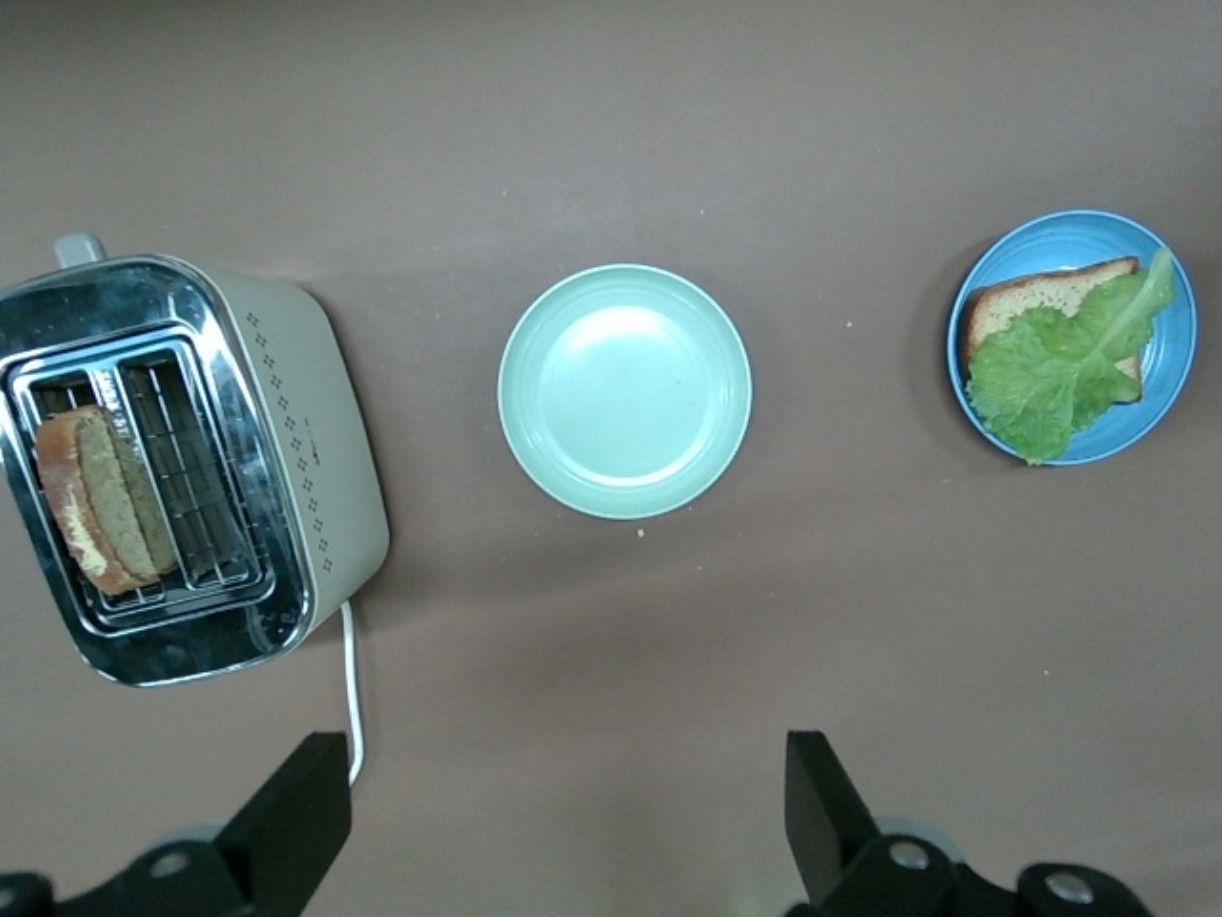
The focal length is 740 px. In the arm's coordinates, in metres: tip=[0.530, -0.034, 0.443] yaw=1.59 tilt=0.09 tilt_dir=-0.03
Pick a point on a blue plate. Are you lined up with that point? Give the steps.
Blue plate: pixel (625, 373)
Where the gripper would land: (607, 448)
Gap right in the image: about 0.015 m
Gap up in the image: about 0.061 m
Image right, in the arm's axes = (cos(yaw), sin(yaw)) = (cos(1.59), sin(1.59)) = (-0.019, 1.000)
Image up, in the arm's axes = (-sin(yaw), cos(yaw)) = (-1.000, -0.019)
Move = gap right * image right + gap up * image up = 0.015 * (-0.019, 1.000) + 0.061 * (-1.000, -0.019) = (-0.061, 0.014) m
Goal = tip + move = (0.530, -0.034) + (-0.061, 0.014) = (0.469, -0.020) m
Length of the move = sqrt((-0.061)^2 + 0.014^2) = 0.063 m
Lined up (within 0.02 m)? 0.063 >= 0.02, so no
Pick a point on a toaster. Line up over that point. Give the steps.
Toaster: pixel (214, 367)
Where the gripper would land: (607, 448)
Gap right in the image: about -0.218 m
Gap up in the image: about 0.076 m
Image right, in the arm's axes = (cos(yaw), sin(yaw)) = (cos(1.59), sin(1.59)) = (-0.019, 1.000)
Image up, in the arm's axes = (-sin(yaw), cos(yaw)) = (-1.000, -0.019)
Move = gap right * image right + gap up * image up = -0.218 * (-0.019, 1.000) + 0.076 * (-1.000, -0.019) = (-0.072, -0.219) m
Goal = tip + move = (0.530, -0.034) + (-0.072, -0.219) = (0.458, -0.253) m
Length of the move = sqrt((-0.072)^2 + (-0.219)^2) = 0.231 m
Lined up before the move (within 0.02 m)? 0.231 >= 0.02, so no
